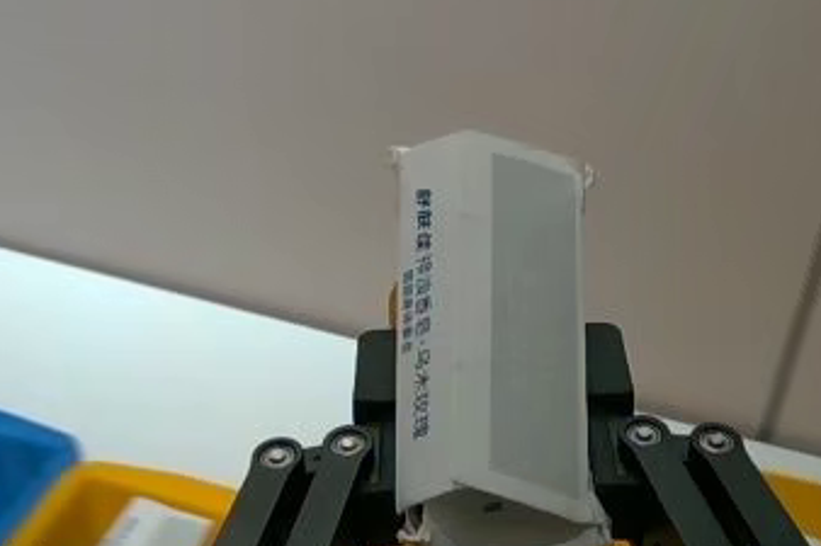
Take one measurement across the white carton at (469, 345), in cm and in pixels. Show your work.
Physical size ≈ 3.0 cm
Endpoints: (397, 349), (584, 339)
Size in the image = √((584 - 397)² + (349 - 339)²) = 187 px
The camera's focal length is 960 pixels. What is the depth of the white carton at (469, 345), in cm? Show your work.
Distance from the camera = focal length · physical size / size in the image = 960 · 3.0 / 187 = 15.4 cm
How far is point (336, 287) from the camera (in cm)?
62.6
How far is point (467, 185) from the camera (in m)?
0.159
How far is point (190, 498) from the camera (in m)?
0.432
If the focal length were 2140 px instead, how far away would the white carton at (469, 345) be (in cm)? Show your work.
Distance from the camera = focal length · physical size / size in the image = 2140 · 3.0 / 187 = 34.3 cm
